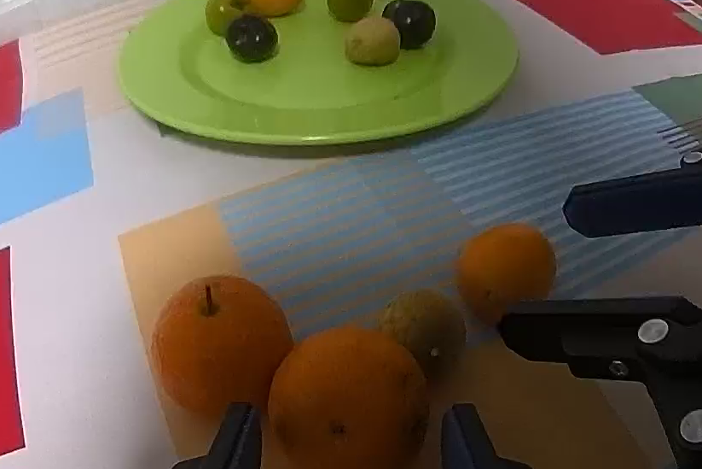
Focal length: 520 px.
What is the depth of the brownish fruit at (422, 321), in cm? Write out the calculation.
True size ~ 2.5 cm
Endpoints: (399, 296), (457, 358)
Size in pixels = sqrt((457 - 399)**2 + (358 - 296)**2) = 85 px
Distance = focal length * true size / size in pixels = 520 * 2.5 / 85 = 15.3 cm
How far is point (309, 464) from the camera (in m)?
0.120
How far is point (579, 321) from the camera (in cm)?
11.6
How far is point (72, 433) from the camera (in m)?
0.143
